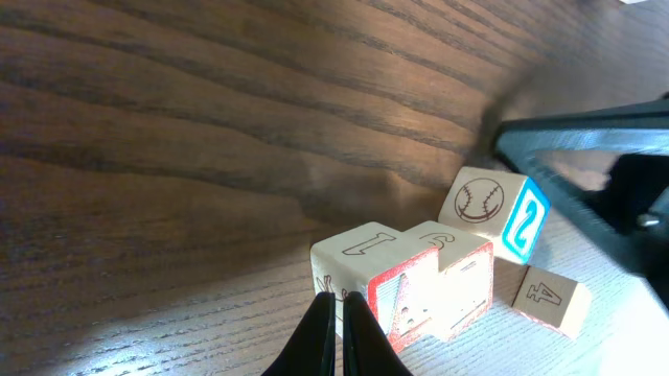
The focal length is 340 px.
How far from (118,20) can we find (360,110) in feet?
0.233

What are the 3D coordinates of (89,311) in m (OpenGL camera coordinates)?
(-0.059, -0.029, -0.080)

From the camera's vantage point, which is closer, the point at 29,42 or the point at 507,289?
the point at 29,42

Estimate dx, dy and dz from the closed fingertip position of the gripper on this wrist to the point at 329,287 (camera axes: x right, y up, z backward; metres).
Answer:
(-0.001, 0.003, -0.011)

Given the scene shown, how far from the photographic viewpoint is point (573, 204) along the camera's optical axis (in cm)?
14.5

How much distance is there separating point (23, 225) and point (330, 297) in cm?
7.0

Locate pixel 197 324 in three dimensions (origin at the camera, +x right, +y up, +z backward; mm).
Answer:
(-40, -39, -96)

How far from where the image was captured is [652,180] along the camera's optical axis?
13.5cm

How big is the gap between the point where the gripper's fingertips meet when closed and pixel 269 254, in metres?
0.026

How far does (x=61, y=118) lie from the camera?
7.1 cm

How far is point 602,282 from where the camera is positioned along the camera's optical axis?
1.062 feet

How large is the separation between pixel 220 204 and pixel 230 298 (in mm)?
29

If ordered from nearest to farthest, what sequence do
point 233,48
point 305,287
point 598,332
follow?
1. point 233,48
2. point 305,287
3. point 598,332

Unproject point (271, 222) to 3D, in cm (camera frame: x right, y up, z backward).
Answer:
(-2.0, -1.1, -10.4)

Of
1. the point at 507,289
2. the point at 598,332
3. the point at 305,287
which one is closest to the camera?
the point at 305,287

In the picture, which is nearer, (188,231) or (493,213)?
(188,231)

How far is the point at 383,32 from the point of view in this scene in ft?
0.381

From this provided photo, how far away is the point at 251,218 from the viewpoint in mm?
100

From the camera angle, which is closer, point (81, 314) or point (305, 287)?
point (81, 314)

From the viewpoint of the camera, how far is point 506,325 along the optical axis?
0.216 metres

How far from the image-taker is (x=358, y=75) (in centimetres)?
11.3

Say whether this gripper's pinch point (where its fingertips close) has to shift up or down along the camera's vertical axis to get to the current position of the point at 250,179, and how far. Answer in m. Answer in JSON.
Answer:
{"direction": "up", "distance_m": 0.036}

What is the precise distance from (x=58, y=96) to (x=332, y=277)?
81mm

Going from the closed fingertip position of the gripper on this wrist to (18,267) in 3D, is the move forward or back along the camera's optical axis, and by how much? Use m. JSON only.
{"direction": "back", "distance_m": 0.024}

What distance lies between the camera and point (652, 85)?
30.3 centimetres

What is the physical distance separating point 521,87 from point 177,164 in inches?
6.64

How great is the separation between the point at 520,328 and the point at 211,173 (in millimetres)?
233
